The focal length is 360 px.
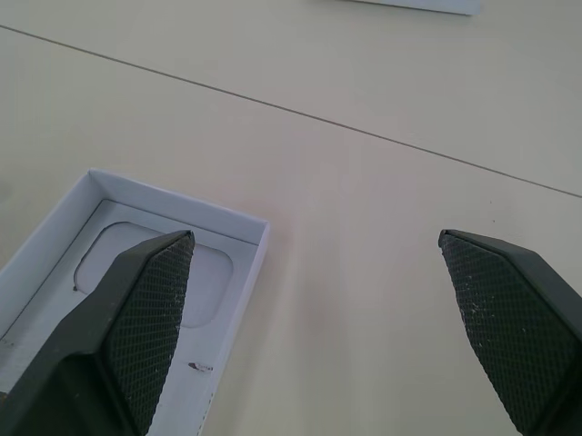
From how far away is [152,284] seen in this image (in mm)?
73

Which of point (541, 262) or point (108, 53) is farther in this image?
point (108, 53)

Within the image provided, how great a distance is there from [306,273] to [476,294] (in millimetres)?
113

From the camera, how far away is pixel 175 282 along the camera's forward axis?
8.6 cm

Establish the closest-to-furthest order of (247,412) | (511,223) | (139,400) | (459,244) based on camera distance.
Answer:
(139,400) < (459,244) < (247,412) < (511,223)

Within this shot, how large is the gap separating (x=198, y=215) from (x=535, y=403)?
160 millimetres

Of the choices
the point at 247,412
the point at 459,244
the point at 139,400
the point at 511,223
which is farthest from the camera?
the point at 511,223

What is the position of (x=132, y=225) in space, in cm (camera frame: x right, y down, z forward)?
(-8.6, 0.5, 20.0)

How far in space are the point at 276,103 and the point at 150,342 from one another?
0.759ft

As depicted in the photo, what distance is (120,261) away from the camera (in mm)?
74

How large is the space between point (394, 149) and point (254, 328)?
16.2 cm

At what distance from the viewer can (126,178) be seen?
0.182m

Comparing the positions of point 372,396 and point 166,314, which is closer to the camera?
point 166,314

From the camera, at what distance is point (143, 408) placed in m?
0.066

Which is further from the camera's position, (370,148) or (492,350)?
(370,148)

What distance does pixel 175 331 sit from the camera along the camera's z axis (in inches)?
3.33

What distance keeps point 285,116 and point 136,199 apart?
0.125m

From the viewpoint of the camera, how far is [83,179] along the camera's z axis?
0.598ft

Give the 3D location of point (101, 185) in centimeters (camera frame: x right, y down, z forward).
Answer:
(-10.0, -1.7, 19.4)

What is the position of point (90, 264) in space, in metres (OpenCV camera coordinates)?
(-0.102, 0.025, 0.185)

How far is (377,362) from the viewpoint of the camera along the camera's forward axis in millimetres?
166

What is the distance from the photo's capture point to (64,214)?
6.98 inches

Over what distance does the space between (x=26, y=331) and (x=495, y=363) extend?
7.35 inches
